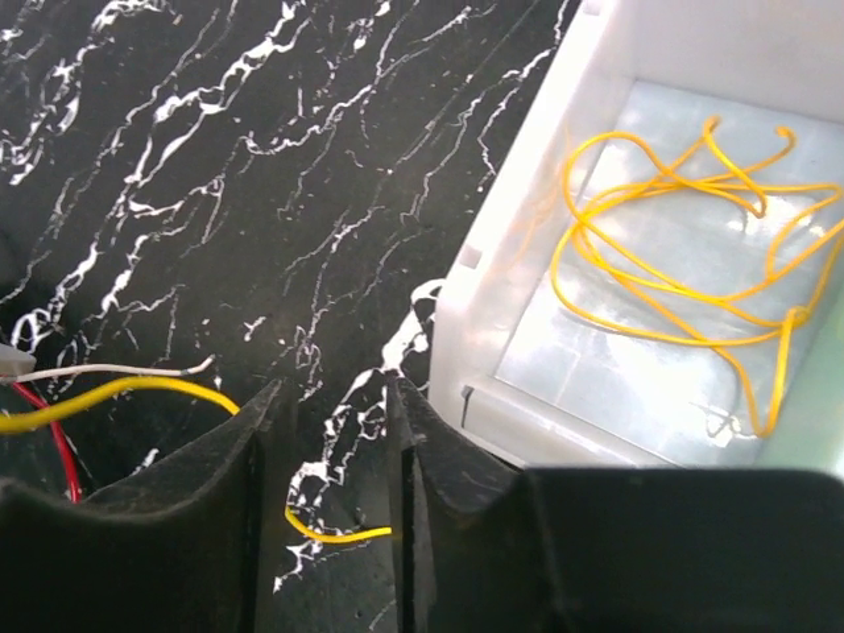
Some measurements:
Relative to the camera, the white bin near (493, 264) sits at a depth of 182 mm.
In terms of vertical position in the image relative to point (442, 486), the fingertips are further up.
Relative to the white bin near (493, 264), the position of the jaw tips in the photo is lower.
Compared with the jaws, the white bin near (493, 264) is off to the right.
